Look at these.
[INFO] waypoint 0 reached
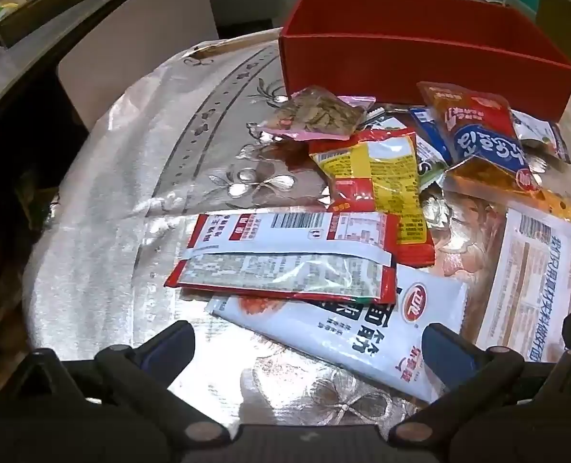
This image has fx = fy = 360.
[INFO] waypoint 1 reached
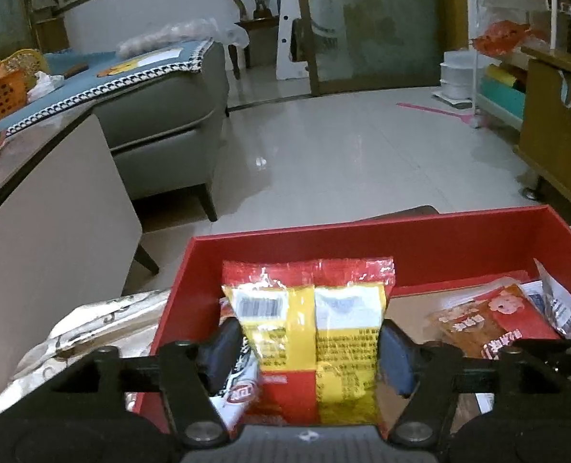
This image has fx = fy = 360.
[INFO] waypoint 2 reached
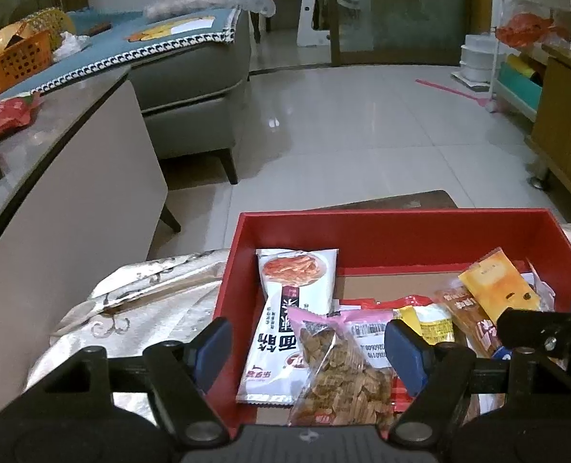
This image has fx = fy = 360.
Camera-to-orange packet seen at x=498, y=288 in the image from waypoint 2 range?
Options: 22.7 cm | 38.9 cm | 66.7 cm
22.7 cm
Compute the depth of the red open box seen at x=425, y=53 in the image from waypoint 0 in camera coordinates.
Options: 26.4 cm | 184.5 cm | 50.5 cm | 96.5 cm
26.4 cm
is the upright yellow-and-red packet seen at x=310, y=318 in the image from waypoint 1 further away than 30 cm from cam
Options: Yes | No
No
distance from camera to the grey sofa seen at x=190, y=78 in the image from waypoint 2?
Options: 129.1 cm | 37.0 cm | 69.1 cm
69.1 cm
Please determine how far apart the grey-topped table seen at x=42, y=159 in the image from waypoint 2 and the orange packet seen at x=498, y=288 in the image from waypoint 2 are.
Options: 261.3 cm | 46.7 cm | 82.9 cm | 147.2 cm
46.7 cm
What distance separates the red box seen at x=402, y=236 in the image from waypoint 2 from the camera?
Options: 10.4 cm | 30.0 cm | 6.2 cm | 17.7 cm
30.0 cm
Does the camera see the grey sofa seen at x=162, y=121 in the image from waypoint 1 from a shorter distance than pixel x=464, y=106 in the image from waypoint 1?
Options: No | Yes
Yes
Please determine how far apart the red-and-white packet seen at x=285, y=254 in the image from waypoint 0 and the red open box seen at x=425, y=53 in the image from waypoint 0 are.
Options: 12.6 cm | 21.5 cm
21.5 cm
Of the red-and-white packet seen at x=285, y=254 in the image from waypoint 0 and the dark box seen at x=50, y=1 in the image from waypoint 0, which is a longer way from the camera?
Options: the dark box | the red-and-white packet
the dark box
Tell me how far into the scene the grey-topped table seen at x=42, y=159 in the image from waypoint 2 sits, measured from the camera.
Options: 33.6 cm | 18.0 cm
33.6 cm
